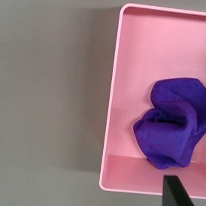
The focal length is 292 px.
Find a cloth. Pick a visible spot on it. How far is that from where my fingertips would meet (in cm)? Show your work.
Where the fingertips would meet: pixel (80, 181), depth ≈ 16.4 cm
Cloth: pixel (176, 123), depth ≈ 54.1 cm
Ahead = object depth - fingertip depth = 54.1 - 16.4 = 37.7 cm
Right of the fingertips ≈ 15.3 cm
Down from the fingertips ≈ 3.0 cm
Total distance = √(ahead² + right² + down²) = √(37.7² + 15.3² + 3.0²) = 40.8 cm
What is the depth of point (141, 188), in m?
0.52
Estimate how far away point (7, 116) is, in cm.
58.1
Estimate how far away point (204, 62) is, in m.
0.55
